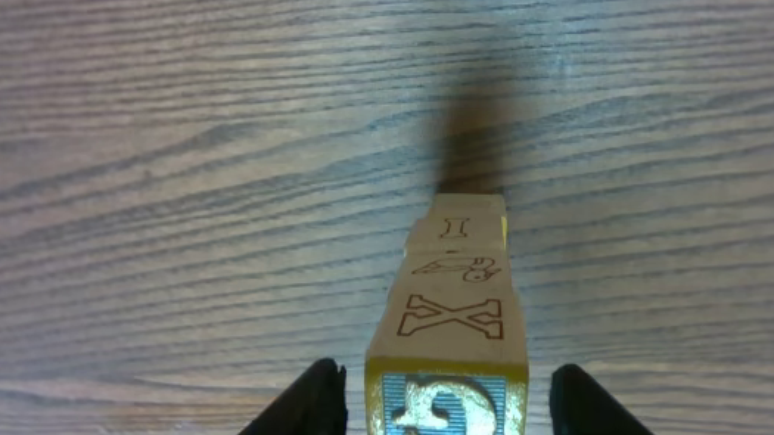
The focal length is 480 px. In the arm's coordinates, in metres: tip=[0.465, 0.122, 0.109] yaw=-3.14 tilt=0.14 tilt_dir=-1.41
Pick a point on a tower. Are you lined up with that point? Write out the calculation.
Tower: pixel (453, 303)
Going straight down, the gripper lands at: (459, 387)
Error right in the picture ≈ -0.002 m
Error up in the picture ≈ 0.011 m
Picture right, in the arm's axes = (cos(yaw), sin(yaw)) = (cos(-3.14), sin(-3.14)) = (-1.000, -0.002)
Picture up, in the arm's axes = (-sin(yaw), cos(yaw)) = (0.002, -1.000)
Move = error right · picture right + error up · picture up = -0.002 · (-1.000, -0.002) + 0.011 · (0.002, -1.000) = (0.002, -0.011) m
Target = tip + move = (0.465, 0.122) + (0.002, -0.011) = (0.467, 0.111) m
Length of the move = √(0.002² + (-0.011)²) = 0.011 m
Lined up (within 0.02 m)? 0.011 < 0.02, so yes
